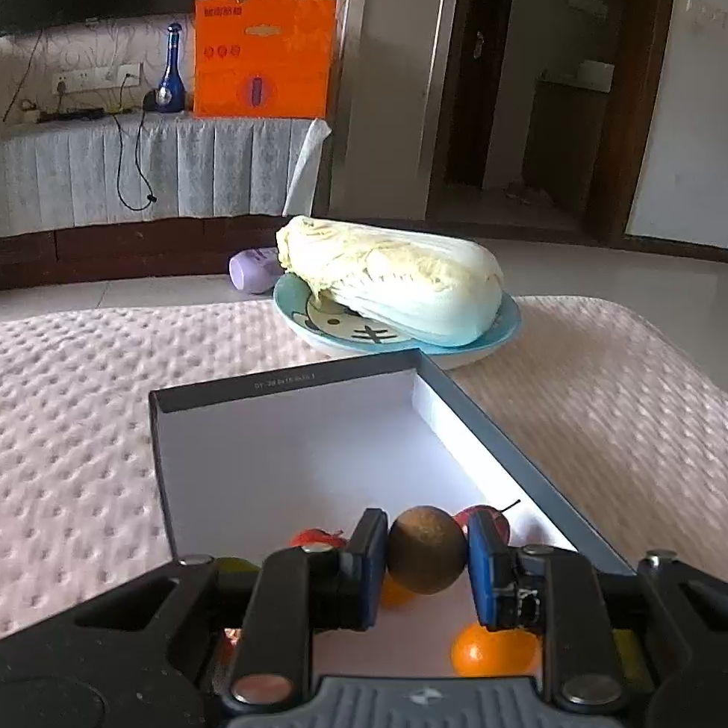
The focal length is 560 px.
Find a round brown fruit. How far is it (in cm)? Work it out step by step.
Location: (427, 546)
Endpoints: (426, 506), (426, 593)
Size in pixels = 593 - 506 = 87 px
Real size: about 2.3 cm
Depth = focal length * real size / size in pixels = 560 * 2.3 / 87 = 14.8 cm
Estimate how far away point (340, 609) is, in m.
0.101
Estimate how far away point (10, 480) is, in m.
0.261
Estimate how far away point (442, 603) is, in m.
0.244
